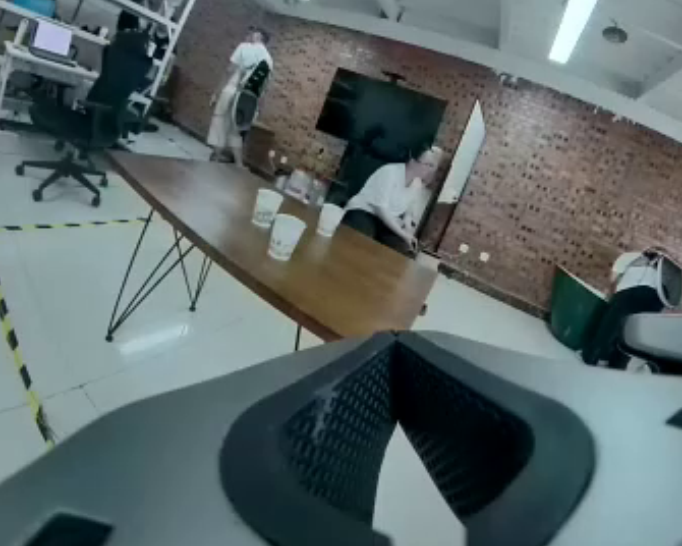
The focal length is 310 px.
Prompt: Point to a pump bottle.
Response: I can't spot any pump bottle.

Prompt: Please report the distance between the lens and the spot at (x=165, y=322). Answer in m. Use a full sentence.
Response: From where the picture was taken, the spot at (x=165, y=322) is about 1.37 metres away.

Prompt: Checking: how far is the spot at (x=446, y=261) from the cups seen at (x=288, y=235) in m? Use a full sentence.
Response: The distance separating the spot at (x=446, y=261) and the cups seen at (x=288, y=235) is roughly 2.99 metres.

